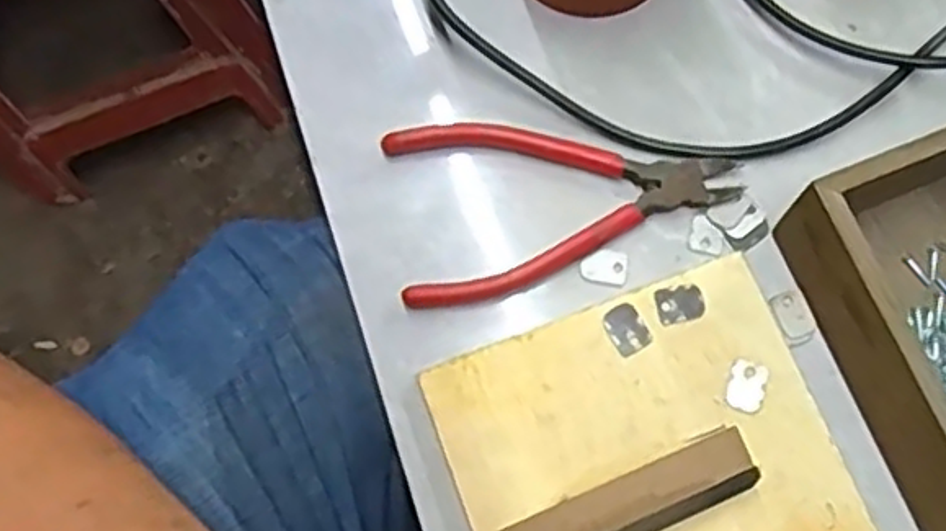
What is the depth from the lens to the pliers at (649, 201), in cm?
39.9
